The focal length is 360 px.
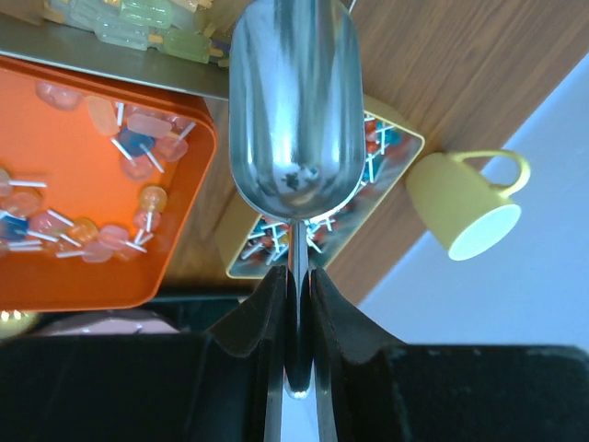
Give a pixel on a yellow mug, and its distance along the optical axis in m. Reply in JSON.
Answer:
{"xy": [469, 207], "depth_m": 0.348}

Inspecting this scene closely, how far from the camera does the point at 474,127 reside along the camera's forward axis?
402mm

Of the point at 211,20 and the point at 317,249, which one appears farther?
the point at 317,249

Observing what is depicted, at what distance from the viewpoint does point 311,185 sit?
13.7 cm

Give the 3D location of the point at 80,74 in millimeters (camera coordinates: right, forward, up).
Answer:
(-106, 171, 73)

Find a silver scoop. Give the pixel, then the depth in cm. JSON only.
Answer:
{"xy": [294, 101], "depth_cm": 13.5}

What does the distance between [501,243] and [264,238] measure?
303 millimetres

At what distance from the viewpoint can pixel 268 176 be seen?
5.45 inches

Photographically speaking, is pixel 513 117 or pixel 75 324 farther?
pixel 513 117

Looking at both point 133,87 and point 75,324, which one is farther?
point 75,324

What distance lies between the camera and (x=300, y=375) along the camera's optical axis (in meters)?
0.11

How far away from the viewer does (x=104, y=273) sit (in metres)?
0.31

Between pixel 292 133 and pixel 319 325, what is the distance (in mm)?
75

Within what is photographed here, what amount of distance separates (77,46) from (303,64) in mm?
125

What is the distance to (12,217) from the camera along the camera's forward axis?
0.26 meters

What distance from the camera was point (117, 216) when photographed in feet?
0.97

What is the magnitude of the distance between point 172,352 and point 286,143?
112 millimetres

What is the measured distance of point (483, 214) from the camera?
1.102 ft

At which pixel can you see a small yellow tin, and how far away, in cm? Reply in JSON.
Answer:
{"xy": [373, 152], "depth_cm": 34.1}

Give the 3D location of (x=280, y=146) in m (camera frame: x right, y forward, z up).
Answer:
(-0.008, 0.137, 0.030)
